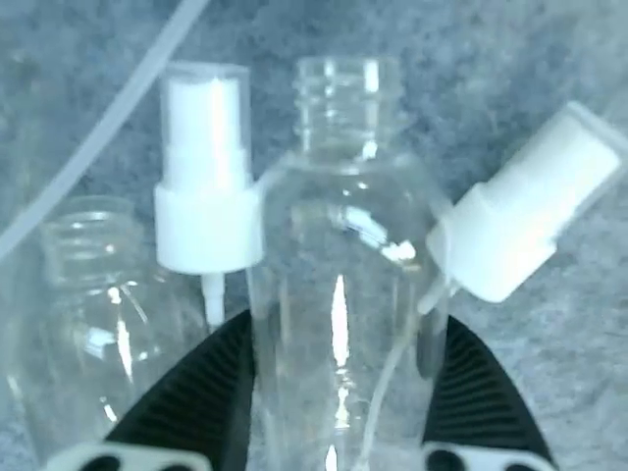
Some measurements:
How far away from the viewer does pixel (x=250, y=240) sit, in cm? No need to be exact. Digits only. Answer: 10
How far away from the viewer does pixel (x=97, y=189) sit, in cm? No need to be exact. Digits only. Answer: 11
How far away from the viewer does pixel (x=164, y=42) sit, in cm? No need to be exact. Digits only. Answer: 10
